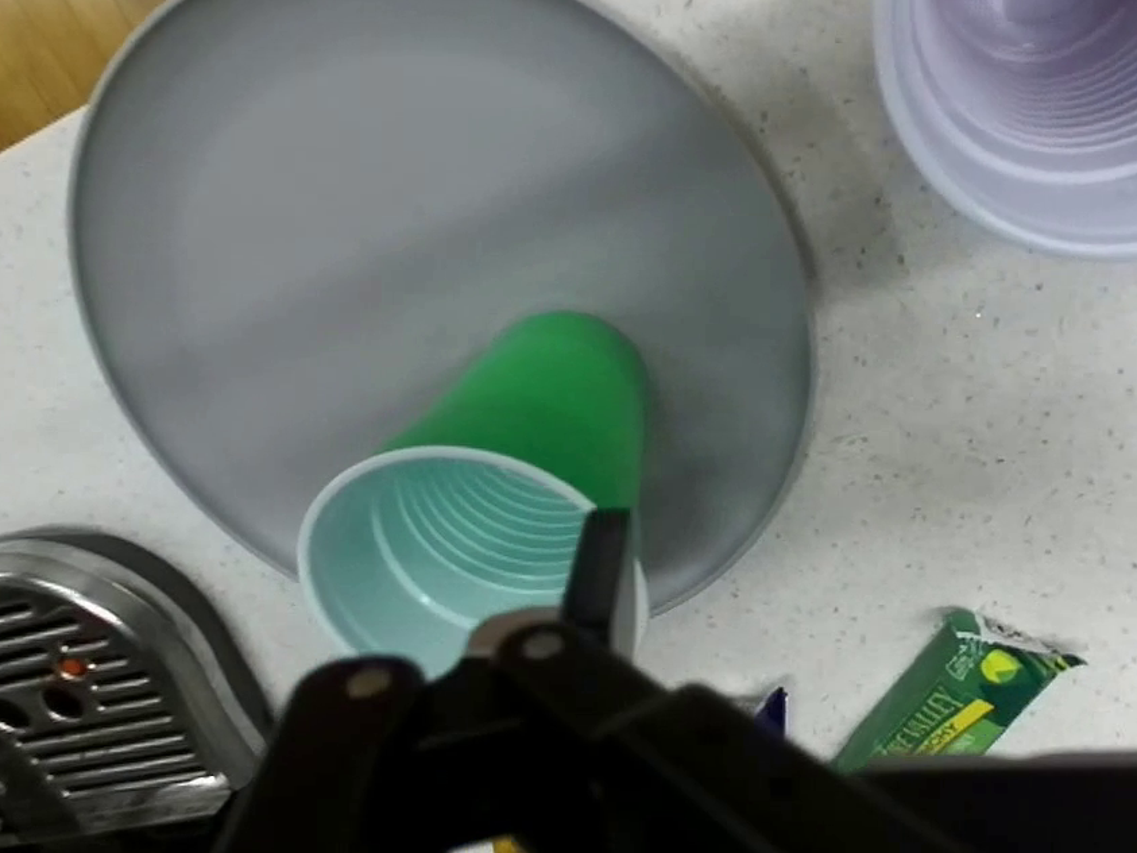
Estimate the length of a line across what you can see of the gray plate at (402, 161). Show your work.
True size: about 24.0 cm
Edges: (71, 234), (807, 307)
Apparent size = sqrt((807 - 71)^2 + (307 - 234)^2) = 740 px
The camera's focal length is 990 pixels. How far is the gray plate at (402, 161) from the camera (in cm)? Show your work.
Depth = focal length * true size / apparent size = 990 * 24.0 / 740 = 32.1 cm
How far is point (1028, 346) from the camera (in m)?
0.327
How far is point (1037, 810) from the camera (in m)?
0.090
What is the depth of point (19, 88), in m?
1.095
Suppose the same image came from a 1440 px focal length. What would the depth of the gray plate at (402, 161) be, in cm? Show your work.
Depth = focal length * true size / apparent size = 1440 * 24.0 / 740 = 46.7 cm
